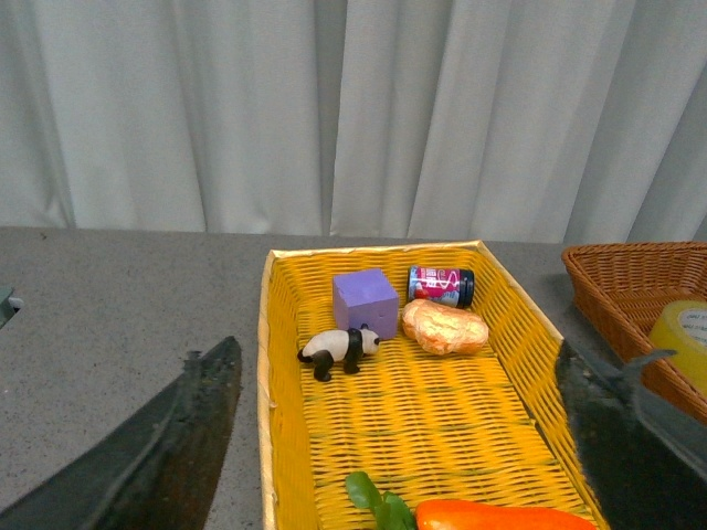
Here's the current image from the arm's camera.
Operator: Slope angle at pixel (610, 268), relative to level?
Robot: 67°
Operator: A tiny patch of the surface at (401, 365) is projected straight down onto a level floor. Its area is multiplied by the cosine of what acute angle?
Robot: 1°
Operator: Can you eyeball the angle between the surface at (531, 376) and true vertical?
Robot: 24°
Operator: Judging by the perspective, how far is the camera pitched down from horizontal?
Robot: 33°
